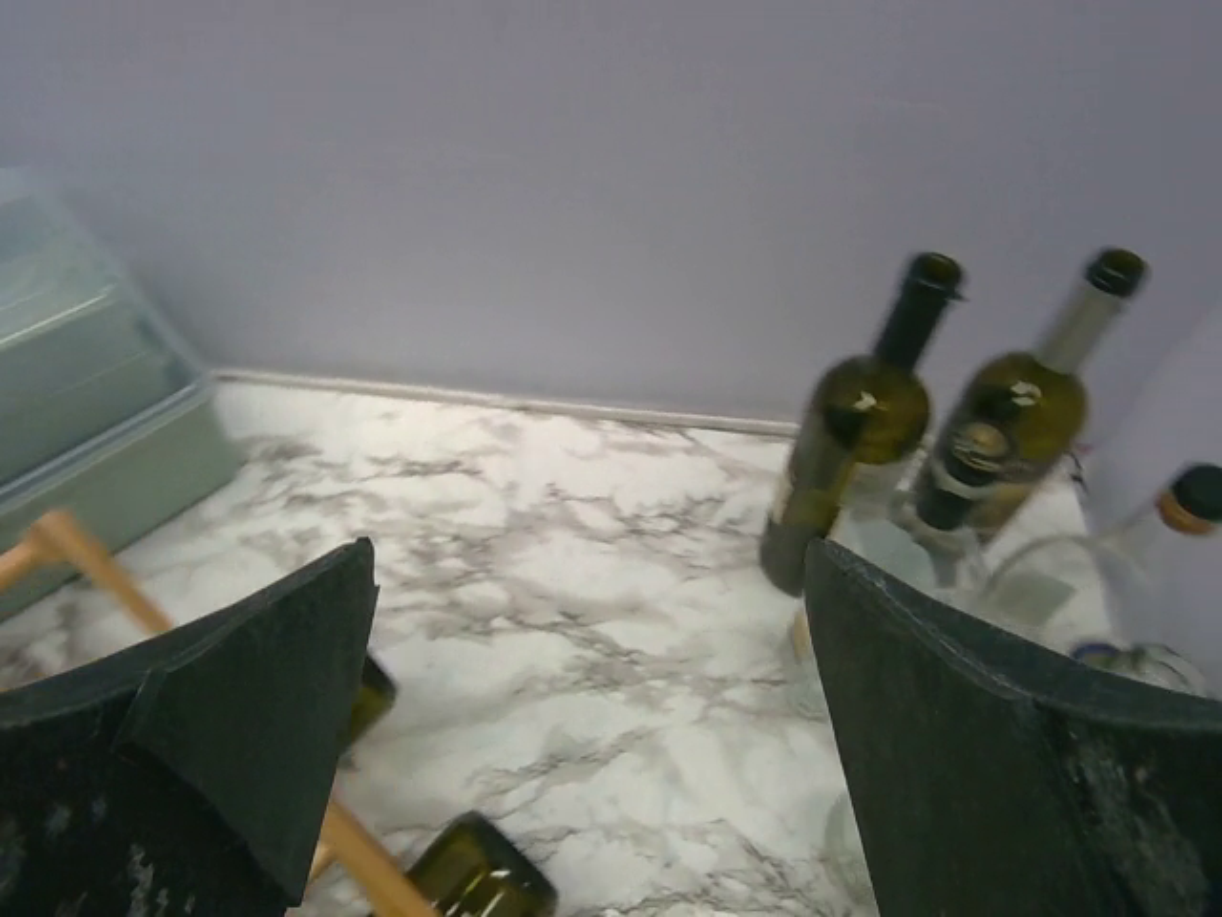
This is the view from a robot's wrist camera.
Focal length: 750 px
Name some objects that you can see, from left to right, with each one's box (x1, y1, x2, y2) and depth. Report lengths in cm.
1. translucent plastic box: [0, 170, 239, 550]; 50.6 cm
2. wooden rack: [0, 510, 439, 917]; 32.5 cm
3. dark green wine bottle: [407, 812, 558, 917]; 37.5 cm
4. dark green wine bottle: [760, 252, 962, 596]; 43.6 cm
5. clear glass bottle: [781, 416, 1012, 718]; 36.9 cm
6. clear glass bottle: [972, 464, 1222, 644]; 38.7 cm

